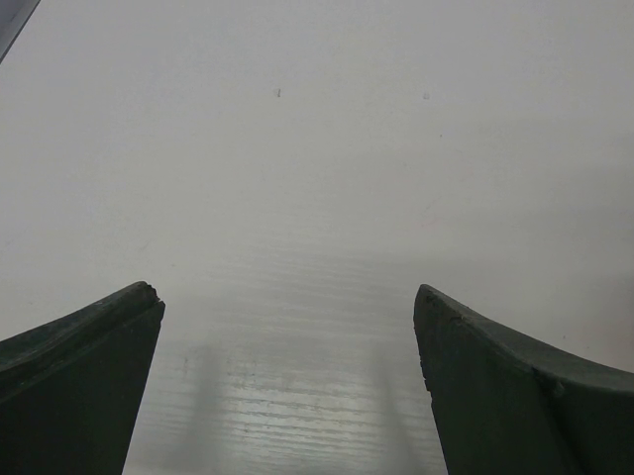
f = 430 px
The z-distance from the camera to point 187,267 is 8 inches.
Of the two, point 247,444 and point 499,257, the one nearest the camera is point 247,444.
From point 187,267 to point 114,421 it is 4 inches.
